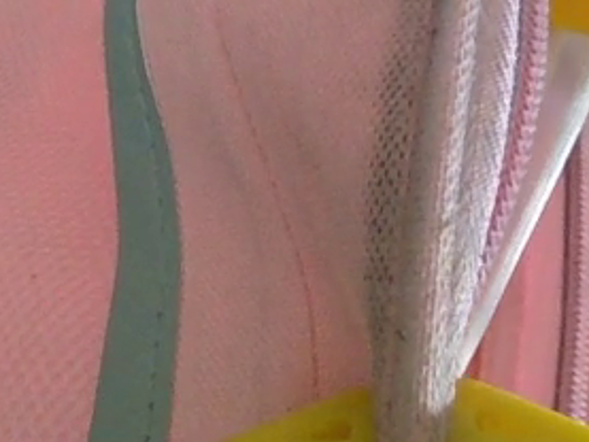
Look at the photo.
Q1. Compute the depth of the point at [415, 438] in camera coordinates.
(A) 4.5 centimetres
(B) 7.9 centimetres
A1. (B) 7.9 centimetres

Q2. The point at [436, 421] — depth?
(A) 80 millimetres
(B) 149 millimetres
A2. (A) 80 millimetres

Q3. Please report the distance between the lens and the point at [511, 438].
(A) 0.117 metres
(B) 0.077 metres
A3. (B) 0.077 metres

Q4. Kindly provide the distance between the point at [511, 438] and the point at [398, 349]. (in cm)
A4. 1.3 centimetres

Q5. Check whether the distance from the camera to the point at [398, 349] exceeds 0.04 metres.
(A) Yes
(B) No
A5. (A) Yes

